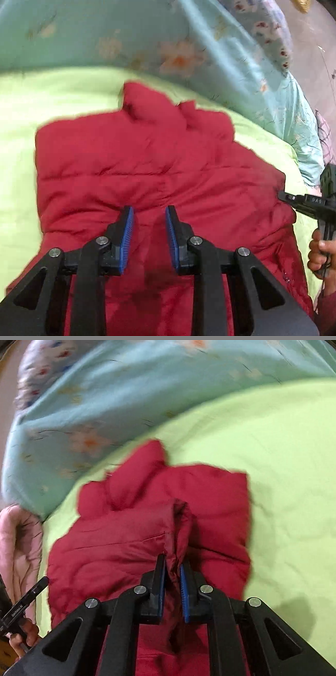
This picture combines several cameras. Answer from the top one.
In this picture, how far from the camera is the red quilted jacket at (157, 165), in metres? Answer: Around 0.170 metres
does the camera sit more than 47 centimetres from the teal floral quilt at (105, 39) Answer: No
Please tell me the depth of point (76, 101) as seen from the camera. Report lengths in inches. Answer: Around 9.1 inches
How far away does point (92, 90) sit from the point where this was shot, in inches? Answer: Around 10.0 inches
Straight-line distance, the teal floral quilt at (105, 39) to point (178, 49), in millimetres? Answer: Around 150 millimetres
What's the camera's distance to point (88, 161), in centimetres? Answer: Around 13.9 centimetres
